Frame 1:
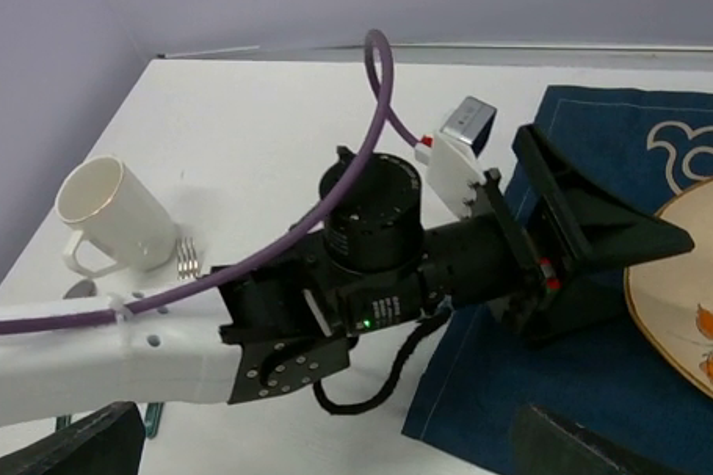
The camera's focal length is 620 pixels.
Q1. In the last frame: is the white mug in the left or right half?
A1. left

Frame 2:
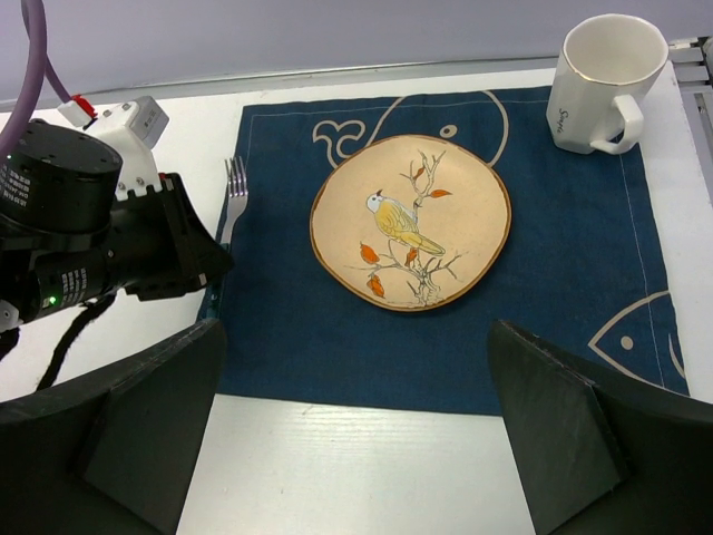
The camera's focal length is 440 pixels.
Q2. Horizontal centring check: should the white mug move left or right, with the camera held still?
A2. left

